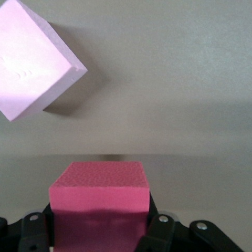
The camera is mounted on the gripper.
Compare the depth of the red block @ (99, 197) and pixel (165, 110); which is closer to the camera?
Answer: the red block @ (99, 197)
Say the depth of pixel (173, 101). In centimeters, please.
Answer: about 20.2cm
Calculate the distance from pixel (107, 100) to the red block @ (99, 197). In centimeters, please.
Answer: about 10.9cm
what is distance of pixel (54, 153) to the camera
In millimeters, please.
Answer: about 212mm
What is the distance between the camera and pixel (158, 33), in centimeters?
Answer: about 18.9cm
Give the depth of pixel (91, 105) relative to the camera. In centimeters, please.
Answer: about 20.2cm
